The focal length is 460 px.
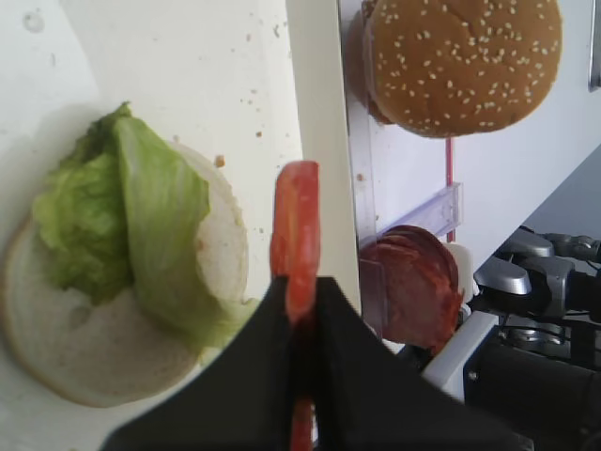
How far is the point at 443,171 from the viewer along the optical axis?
0.377 metres

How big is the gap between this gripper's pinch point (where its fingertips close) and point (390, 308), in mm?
151

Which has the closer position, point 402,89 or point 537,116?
point 402,89

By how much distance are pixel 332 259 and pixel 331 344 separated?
0.550ft

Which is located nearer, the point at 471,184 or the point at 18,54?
the point at 18,54

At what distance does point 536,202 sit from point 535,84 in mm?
448

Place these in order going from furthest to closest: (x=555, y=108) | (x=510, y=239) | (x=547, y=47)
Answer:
(x=510, y=239) → (x=555, y=108) → (x=547, y=47)

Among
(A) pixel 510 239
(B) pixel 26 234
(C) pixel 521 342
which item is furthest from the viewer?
(A) pixel 510 239

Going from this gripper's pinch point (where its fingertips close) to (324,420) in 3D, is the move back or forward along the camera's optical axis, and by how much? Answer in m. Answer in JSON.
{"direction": "back", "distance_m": 0.037}

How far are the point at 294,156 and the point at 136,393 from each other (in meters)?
0.127

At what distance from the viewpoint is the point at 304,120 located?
0.231 meters

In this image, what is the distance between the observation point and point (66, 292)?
0.139 m

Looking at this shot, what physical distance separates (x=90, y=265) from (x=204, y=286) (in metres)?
0.040

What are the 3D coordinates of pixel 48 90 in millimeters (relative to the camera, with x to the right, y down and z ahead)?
(-79, -35, 144)

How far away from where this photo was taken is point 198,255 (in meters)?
0.171

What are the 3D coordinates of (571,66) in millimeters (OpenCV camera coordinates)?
(383, -195, 658)

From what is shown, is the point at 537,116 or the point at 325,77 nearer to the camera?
the point at 325,77

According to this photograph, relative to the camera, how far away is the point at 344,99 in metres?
0.220

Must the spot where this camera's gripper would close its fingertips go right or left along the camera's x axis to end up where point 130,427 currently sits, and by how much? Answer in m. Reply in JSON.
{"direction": "left", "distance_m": 0.022}

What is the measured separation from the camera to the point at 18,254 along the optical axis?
13.1cm

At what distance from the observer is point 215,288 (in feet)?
0.588

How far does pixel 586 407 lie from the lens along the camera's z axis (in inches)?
13.72

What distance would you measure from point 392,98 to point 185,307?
0.136 m

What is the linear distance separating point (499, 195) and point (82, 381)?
447 millimetres

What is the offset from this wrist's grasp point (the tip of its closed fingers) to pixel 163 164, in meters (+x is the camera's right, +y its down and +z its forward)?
(-0.045, -0.040, 0.025)

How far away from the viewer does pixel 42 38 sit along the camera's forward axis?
14.1 cm

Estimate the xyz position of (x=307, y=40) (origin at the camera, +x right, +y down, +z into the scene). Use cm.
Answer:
(0.3, -7.7, 21.8)
